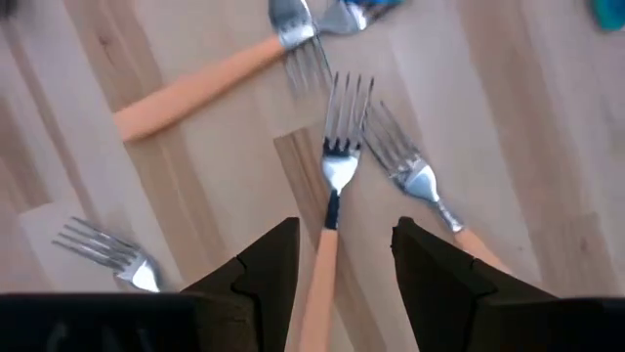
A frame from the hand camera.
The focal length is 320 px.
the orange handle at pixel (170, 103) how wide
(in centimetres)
Around 1.9 centimetres
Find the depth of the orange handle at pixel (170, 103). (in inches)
Around 7.8 inches
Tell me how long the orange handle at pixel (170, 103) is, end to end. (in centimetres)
Around 11.6 centimetres
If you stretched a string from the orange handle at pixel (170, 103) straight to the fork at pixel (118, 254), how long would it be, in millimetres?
Around 108 millimetres
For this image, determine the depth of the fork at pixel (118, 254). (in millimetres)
Around 211 millimetres
